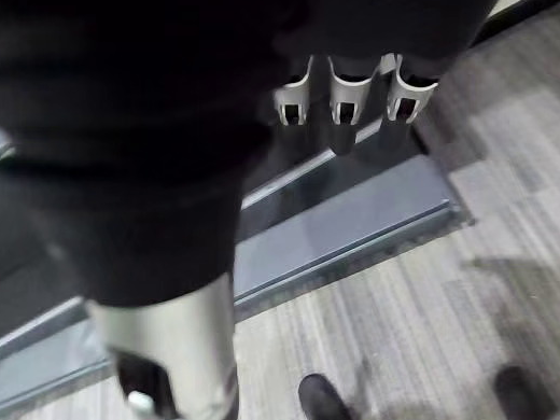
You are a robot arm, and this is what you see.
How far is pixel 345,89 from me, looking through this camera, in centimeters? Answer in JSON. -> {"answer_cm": 12.9}
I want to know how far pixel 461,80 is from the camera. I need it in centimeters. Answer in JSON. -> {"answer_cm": 70.3}
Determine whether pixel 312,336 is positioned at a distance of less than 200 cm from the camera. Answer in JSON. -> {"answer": true}
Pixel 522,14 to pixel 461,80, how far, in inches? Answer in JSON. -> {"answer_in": 7.0}
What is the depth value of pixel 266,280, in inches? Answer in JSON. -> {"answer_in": 23.0}
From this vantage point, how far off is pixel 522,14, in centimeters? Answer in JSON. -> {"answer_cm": 66.8}
